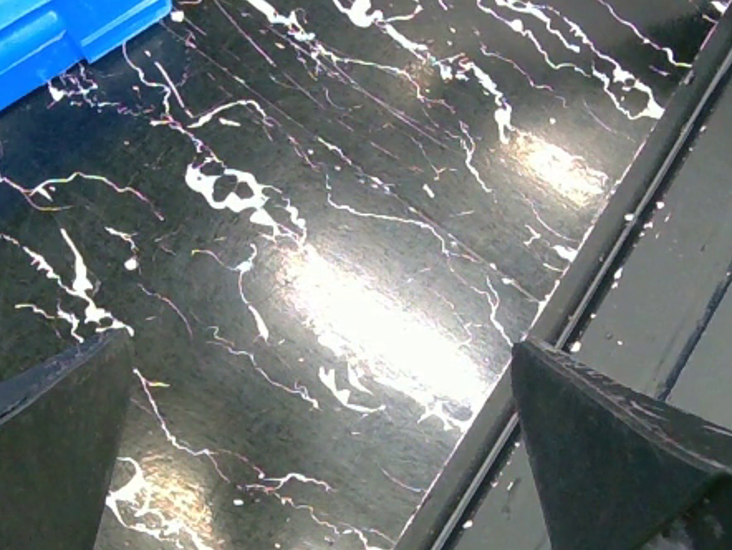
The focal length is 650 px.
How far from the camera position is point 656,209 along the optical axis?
1.262 ft

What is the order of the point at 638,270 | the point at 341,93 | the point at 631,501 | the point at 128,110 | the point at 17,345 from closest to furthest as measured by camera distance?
1. the point at 631,501
2. the point at 17,345
3. the point at 128,110
4. the point at 341,93
5. the point at 638,270

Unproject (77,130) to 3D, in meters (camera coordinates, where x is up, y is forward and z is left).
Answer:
(0.075, 0.326, 0.150)

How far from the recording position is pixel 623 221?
1.252ft

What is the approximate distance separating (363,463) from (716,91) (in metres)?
0.31

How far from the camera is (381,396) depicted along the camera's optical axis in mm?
345

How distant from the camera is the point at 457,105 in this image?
0.37 m

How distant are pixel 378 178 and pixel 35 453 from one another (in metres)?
0.28

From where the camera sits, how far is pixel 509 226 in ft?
1.21

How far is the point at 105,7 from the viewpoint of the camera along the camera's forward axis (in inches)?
11.57

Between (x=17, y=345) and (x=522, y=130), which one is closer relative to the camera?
(x=17, y=345)

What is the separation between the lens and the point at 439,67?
367 mm

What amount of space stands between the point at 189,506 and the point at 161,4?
25.7 centimetres

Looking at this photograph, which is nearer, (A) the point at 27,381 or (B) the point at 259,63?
(A) the point at 27,381

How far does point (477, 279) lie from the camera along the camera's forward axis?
1.185 ft

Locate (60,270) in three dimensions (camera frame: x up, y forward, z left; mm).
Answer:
(2, 319, 155)

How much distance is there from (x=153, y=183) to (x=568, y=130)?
9.31 inches

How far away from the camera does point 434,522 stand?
1.132 ft

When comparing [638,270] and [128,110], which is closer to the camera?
[128,110]

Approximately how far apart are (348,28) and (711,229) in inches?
9.54

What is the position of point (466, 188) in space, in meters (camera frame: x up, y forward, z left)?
(0.049, 0.364, -0.056)

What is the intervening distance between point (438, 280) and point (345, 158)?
0.08 meters

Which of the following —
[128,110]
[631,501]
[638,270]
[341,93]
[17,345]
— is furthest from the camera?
[638,270]
